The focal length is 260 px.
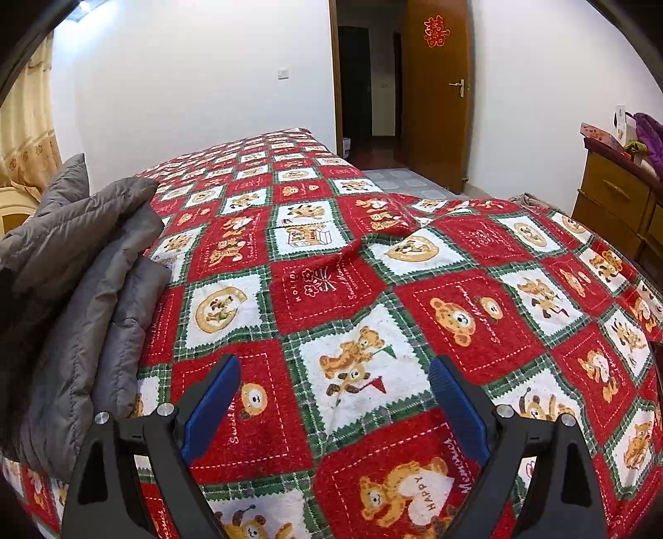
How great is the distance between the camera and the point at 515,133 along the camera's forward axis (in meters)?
1.188

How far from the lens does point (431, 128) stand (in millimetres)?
1950

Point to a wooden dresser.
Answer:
(618, 207)

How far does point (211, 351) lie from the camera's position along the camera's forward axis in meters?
0.176

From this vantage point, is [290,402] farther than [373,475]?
Yes

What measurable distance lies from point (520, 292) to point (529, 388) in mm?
94

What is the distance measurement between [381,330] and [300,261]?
12.5cm

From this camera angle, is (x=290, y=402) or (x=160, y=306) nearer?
(x=290, y=402)

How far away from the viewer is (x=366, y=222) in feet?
1.029

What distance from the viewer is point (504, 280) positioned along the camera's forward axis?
0.644 ft

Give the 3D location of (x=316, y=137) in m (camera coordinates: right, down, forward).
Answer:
(-0.166, -1.372, 2.073)

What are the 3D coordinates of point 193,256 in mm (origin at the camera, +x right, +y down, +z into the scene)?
(-175, -36, 282)

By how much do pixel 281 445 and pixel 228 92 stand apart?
242.6 cm

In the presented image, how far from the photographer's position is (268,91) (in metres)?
1.672

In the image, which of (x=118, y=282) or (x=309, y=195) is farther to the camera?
(x=309, y=195)

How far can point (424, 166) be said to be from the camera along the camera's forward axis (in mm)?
2278

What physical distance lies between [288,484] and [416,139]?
9.235 feet

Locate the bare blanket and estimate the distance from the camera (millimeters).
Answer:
(373, 290), 206 millimeters

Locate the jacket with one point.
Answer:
(79,282)

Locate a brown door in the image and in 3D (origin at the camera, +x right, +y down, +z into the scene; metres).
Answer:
(435, 95), at (0.912, -1.703, 1.690)

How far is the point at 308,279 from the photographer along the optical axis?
0.229 metres
